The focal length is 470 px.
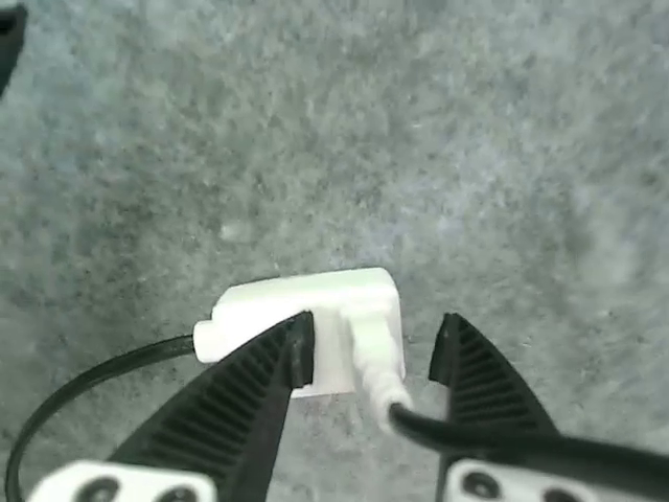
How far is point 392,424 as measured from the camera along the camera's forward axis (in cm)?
9.4

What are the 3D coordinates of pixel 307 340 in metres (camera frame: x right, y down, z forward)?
(-0.005, 0.024, 0.118)

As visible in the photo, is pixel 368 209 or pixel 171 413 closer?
pixel 171 413

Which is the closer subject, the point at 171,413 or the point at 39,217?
the point at 171,413

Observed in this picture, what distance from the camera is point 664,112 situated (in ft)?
0.385

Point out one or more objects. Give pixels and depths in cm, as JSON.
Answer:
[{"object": "white plug", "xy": [374, 343], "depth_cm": 11.3}]

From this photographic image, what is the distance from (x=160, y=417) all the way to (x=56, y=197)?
6.9 centimetres

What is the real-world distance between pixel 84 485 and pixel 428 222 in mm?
94

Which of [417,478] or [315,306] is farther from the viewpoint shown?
[417,478]

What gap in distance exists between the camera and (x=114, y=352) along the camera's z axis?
0.140 metres

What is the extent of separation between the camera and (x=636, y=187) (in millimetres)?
124

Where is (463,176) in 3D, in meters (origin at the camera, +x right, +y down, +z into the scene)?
(0.035, -0.018, 0.123)

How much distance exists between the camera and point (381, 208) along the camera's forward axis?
4.95 inches

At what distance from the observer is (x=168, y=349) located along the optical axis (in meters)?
0.139

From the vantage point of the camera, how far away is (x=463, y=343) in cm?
11.0

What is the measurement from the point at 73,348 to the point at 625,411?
16.9cm

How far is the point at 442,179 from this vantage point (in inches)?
4.85
